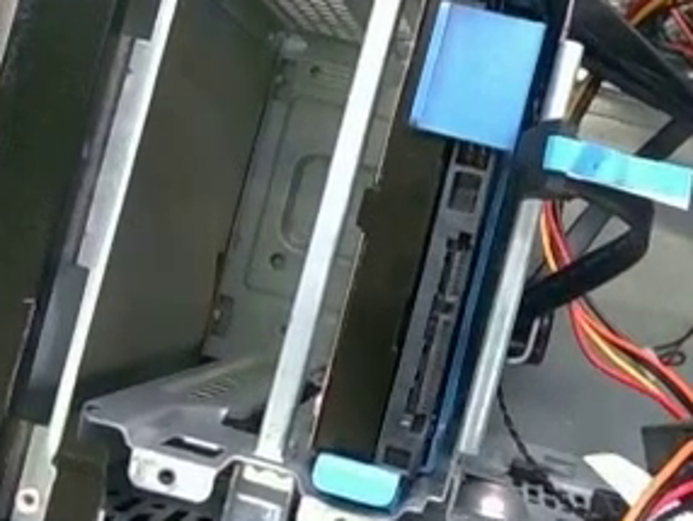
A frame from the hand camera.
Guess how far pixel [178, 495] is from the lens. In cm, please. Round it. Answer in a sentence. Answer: From where the picture was taken, pixel [178, 495] is about 20 centimeters away.
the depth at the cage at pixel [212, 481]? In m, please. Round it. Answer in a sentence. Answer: The cage at pixel [212, 481] appears at a camera distance of 0.20 meters.
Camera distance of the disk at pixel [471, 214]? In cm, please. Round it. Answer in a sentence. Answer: The range from the camera to the disk at pixel [471, 214] is 19 centimeters.
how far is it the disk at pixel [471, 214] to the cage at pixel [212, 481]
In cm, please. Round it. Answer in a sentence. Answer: From the disk at pixel [471, 214] to the cage at pixel [212, 481] it is 7 centimeters.
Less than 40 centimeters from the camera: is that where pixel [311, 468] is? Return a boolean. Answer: True
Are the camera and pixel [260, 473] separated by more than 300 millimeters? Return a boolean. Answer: False
